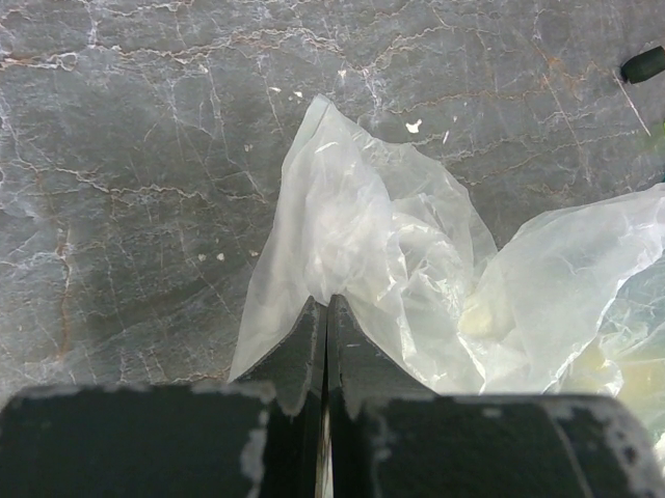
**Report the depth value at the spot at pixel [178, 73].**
Relative to the camera, the spot at pixel [178, 73] sits at a depth of 0.167 m.

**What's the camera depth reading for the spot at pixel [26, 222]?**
In camera coordinates, the spot at pixel [26, 222] has a depth of 0.141 m.

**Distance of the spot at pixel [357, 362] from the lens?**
The spot at pixel [357, 362] lies at roughly 0.090 m from the camera.

